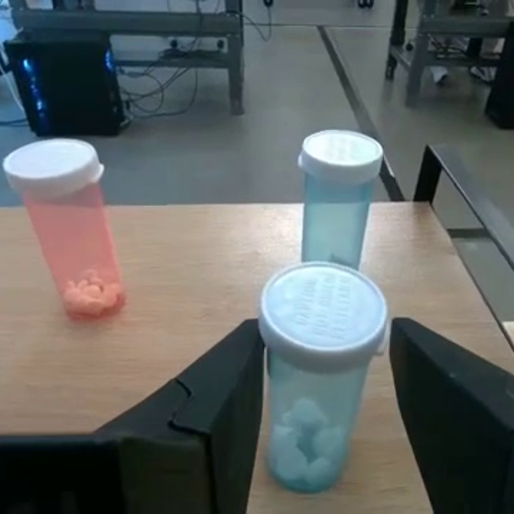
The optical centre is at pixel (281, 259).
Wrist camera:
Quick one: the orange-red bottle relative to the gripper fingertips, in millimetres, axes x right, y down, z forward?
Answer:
(-80, -28, 37)
